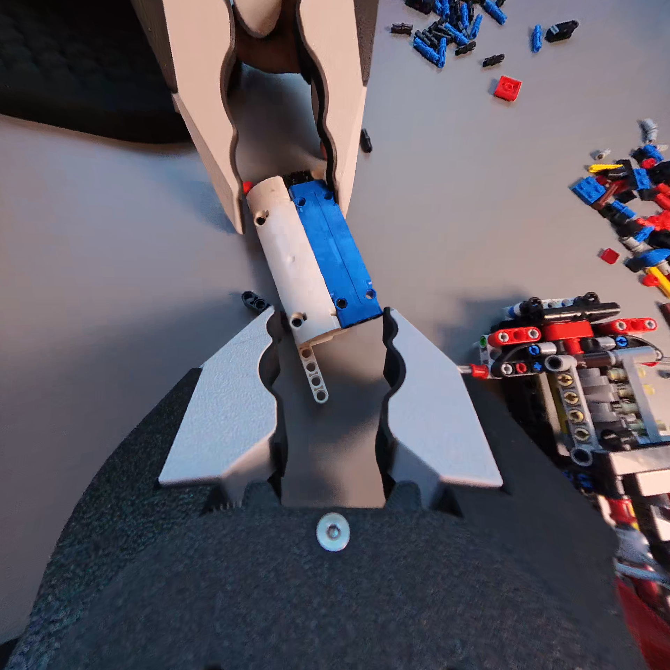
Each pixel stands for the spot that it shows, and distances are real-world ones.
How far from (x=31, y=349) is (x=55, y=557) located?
157 mm

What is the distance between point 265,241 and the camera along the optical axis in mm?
157

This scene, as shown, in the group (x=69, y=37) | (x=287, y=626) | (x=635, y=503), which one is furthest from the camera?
(x=69, y=37)

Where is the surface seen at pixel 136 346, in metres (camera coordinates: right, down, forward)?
(-0.111, 0.006, 0.157)

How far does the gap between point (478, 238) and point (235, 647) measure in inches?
8.30

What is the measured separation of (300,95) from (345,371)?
20.0 centimetres

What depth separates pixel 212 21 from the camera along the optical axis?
116mm

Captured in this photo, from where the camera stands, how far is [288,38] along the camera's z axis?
6.18 inches

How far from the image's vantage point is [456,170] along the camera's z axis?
197mm

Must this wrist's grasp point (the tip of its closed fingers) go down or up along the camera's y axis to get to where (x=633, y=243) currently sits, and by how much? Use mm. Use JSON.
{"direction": "up", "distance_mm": 46}

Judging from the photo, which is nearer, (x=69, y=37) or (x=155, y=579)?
(x=155, y=579)

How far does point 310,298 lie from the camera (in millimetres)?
143

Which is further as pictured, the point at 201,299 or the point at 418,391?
the point at 201,299

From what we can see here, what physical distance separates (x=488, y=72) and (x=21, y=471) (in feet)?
1.30

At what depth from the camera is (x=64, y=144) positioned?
0.597ft

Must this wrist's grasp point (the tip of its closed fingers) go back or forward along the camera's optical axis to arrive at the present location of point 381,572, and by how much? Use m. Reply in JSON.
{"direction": "back", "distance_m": 0.108}

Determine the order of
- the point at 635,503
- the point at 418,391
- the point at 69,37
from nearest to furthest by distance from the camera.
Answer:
the point at 418,391 → the point at 635,503 → the point at 69,37

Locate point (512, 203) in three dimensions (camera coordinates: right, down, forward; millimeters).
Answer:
(122, -90, 193)

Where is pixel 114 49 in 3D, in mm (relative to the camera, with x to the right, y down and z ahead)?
(-140, -181, 178)

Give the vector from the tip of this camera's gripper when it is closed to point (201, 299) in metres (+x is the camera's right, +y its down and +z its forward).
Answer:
(-0.078, -0.006, 0.012)

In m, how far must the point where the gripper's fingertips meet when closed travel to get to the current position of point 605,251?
0.19

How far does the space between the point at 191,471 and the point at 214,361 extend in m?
0.04

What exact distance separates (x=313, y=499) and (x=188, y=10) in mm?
222

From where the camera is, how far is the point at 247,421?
0.07 meters

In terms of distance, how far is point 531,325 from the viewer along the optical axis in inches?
5.76

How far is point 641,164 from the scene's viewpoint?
0.673 ft

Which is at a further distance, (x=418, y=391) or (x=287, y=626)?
(x=418, y=391)
